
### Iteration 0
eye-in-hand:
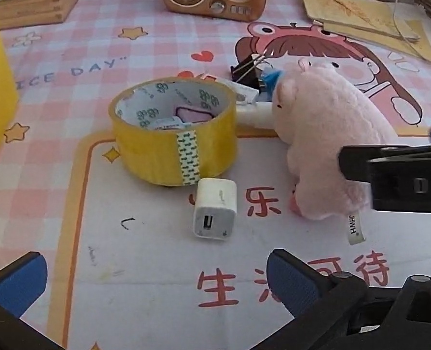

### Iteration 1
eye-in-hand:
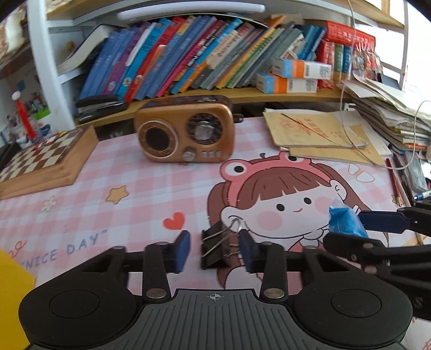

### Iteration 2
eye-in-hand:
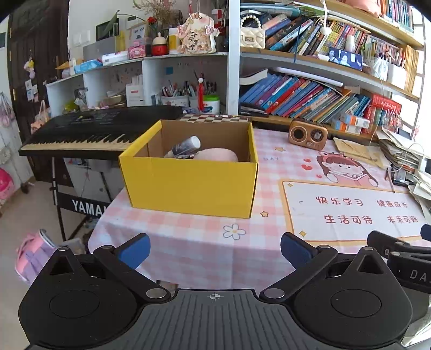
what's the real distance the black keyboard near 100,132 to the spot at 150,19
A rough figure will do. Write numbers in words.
twenty-six inches
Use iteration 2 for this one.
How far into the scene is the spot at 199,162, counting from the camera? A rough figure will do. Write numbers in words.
twelve inches
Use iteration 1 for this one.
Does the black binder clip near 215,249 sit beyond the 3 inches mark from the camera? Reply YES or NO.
YES
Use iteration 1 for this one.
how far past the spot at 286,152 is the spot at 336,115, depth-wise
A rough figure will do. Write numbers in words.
three inches
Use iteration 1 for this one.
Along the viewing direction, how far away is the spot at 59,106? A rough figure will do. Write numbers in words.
twelve inches
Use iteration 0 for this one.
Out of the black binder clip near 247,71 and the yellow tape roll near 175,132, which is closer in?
the yellow tape roll
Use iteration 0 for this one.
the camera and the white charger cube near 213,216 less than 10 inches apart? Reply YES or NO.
YES
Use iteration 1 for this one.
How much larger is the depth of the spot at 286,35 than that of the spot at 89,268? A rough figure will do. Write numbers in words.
eleven inches
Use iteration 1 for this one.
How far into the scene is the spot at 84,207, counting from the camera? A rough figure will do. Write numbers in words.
nine inches
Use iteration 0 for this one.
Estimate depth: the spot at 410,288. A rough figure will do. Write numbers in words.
three inches
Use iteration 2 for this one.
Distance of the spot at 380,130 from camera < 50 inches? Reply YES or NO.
YES
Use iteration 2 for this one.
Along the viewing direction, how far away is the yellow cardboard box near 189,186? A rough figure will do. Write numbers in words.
thirteen inches
